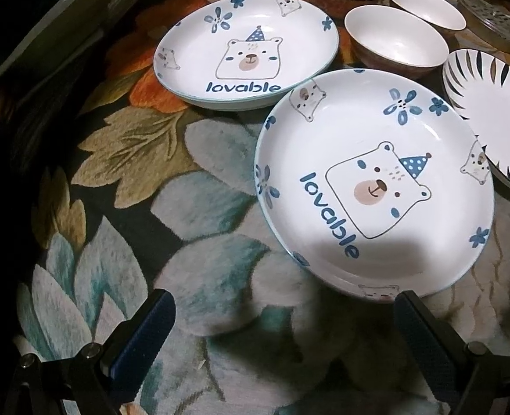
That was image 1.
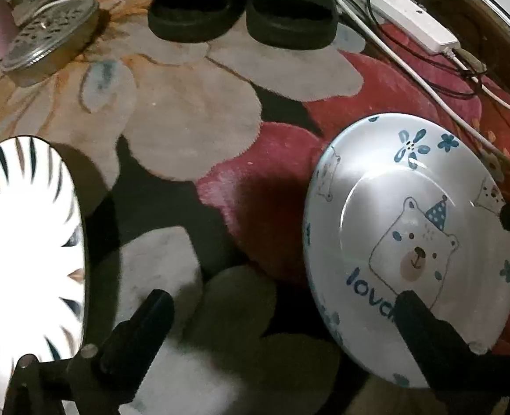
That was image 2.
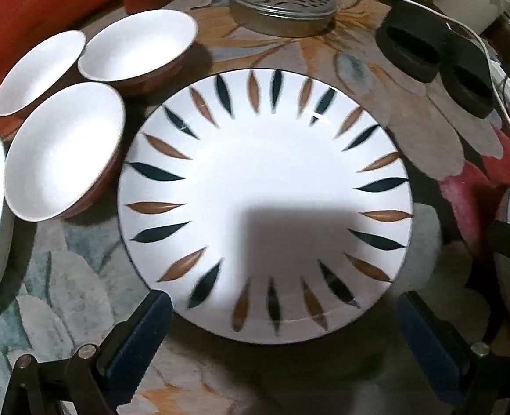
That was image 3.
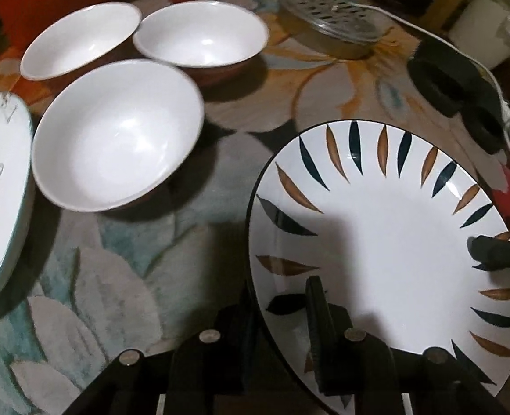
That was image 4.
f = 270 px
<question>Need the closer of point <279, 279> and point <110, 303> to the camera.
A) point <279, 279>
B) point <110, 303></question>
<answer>A) point <279, 279></answer>
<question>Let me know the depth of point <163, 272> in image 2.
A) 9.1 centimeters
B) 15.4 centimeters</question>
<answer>B) 15.4 centimeters</answer>
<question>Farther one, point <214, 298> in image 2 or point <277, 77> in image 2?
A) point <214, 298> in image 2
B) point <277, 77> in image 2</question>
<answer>B) point <277, 77> in image 2</answer>
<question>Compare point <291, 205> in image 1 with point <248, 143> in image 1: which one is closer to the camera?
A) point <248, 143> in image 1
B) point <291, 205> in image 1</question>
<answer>B) point <291, 205> in image 1</answer>
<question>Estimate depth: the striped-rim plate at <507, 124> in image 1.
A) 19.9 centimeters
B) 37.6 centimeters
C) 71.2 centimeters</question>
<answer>A) 19.9 centimeters</answer>
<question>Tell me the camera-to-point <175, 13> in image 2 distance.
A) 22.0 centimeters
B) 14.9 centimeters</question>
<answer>A) 22.0 centimeters</answer>
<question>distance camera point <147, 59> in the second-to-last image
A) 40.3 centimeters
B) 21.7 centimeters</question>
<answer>B) 21.7 centimeters</answer>
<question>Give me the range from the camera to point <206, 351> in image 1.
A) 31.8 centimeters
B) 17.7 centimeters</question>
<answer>B) 17.7 centimeters</answer>
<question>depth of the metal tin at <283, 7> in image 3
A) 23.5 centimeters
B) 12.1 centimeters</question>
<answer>A) 23.5 centimeters</answer>
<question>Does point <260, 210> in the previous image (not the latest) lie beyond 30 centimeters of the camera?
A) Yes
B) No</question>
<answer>B) No</answer>
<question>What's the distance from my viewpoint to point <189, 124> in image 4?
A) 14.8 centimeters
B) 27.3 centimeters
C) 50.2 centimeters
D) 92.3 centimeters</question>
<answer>A) 14.8 centimeters</answer>
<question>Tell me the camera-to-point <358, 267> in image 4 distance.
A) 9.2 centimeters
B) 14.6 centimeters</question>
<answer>B) 14.6 centimeters</answer>
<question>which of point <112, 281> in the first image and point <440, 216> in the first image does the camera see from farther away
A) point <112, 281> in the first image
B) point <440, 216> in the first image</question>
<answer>A) point <112, 281> in the first image</answer>
